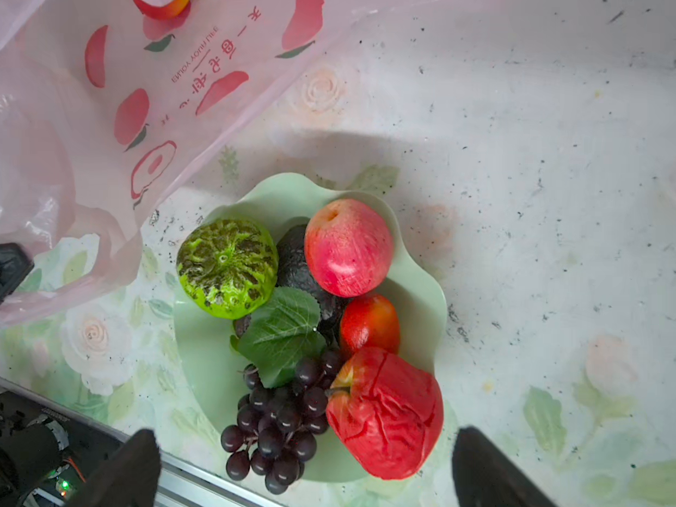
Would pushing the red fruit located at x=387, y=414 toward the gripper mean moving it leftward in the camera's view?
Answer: yes
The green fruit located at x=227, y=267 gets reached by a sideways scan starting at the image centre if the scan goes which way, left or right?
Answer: left
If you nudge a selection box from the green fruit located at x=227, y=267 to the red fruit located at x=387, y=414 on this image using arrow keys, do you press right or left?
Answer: right
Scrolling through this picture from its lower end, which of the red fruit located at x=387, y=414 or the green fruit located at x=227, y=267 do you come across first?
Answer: the red fruit
